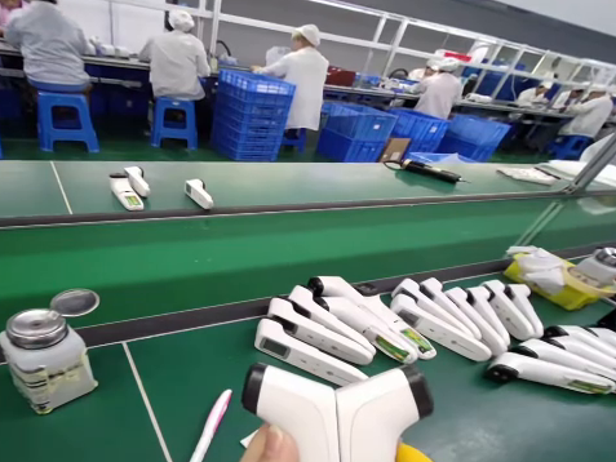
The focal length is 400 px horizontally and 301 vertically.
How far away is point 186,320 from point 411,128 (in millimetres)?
4233

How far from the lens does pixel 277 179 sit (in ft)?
3.764

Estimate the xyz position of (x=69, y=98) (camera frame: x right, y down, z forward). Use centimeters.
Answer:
(-153.8, -112.4, 262.4)

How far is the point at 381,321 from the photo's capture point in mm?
508

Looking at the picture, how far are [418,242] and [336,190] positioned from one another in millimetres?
361

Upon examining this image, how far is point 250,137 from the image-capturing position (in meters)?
3.358

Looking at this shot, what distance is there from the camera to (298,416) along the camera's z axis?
15.8cm

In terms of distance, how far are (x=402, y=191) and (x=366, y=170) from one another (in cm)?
16.9

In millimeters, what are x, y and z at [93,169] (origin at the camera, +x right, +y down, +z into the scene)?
(-518, -195, 958)

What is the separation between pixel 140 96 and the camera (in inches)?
148.38

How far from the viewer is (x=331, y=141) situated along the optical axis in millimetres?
4153

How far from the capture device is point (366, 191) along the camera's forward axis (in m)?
1.238

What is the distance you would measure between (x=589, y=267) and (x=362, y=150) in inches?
139.16

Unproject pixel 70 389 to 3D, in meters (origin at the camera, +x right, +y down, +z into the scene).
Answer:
(-0.209, 0.184, 0.313)

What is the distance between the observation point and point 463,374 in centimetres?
49.5

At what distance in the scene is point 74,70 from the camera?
8.815 ft

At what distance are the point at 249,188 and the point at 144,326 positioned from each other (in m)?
0.673
